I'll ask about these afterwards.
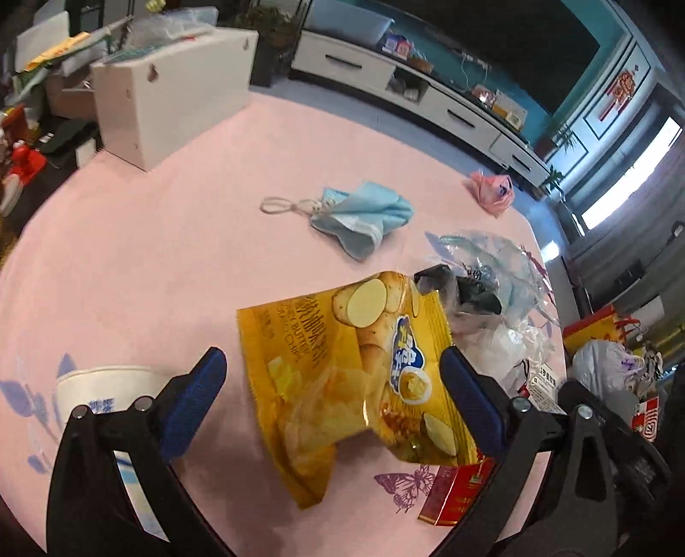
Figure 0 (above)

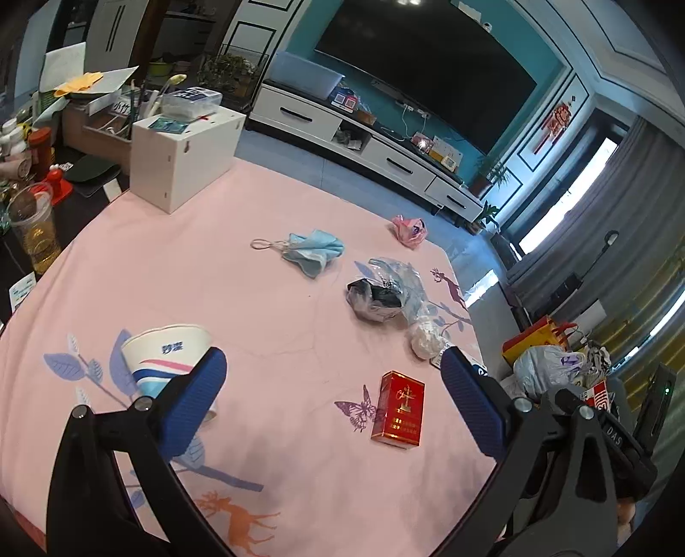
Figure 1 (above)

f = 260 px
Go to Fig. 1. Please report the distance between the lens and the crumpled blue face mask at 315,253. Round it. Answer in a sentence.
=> The camera sees the crumpled blue face mask at 315,253 at a depth of 36cm.
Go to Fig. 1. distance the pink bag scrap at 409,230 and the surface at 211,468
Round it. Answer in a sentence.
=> The distance separating the pink bag scrap at 409,230 and the surface at 211,468 is roughly 54cm.
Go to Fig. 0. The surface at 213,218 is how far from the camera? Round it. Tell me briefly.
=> Measured from the camera, the surface at 213,218 is 21cm away.
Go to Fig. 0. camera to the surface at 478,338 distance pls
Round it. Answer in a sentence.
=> Relative to the camera, the surface at 478,338 sits at a depth of 19cm.
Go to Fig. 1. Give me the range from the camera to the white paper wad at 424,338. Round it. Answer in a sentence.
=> Measured from the camera, the white paper wad at 424,338 is 35cm away.
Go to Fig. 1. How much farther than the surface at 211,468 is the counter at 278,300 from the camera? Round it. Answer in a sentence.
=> Relative to the surface at 211,468, the counter at 278,300 is further back by 16cm.
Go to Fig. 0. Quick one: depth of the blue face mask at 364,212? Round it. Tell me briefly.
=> The blue face mask at 364,212 sits 21cm from the camera.
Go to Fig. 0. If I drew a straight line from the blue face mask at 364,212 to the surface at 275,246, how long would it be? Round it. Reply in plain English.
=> Straight-line distance, the blue face mask at 364,212 to the surface at 275,246: 8cm.
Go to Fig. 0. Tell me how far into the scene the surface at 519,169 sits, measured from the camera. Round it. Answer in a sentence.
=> Relative to the camera, the surface at 519,169 sits at a depth of 154cm.
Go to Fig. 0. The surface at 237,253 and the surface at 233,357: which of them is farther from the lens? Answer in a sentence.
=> Between the surface at 237,253 and the surface at 233,357, the one lying at greater depth is the surface at 237,253.
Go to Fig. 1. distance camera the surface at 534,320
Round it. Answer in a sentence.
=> Seen from the camera, the surface at 534,320 lies at a depth of 163cm.
